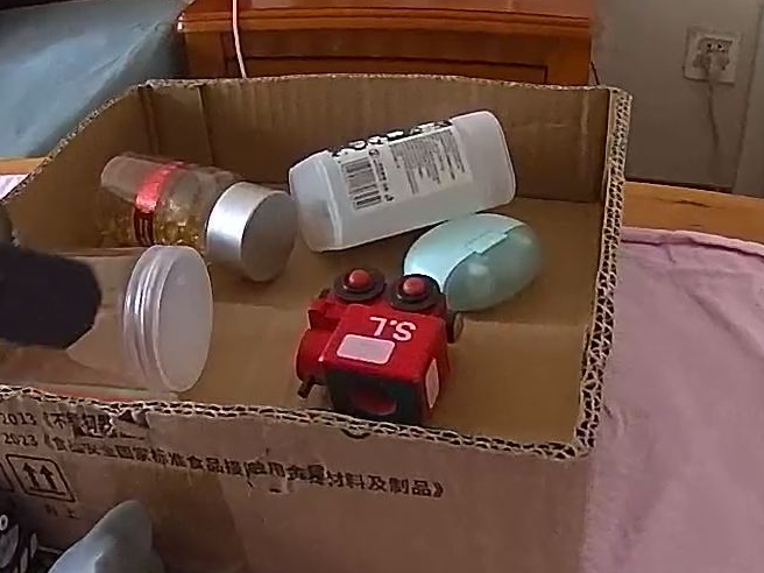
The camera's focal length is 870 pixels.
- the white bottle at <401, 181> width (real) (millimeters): 41
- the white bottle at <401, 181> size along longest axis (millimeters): 92
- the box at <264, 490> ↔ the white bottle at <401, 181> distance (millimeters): 164
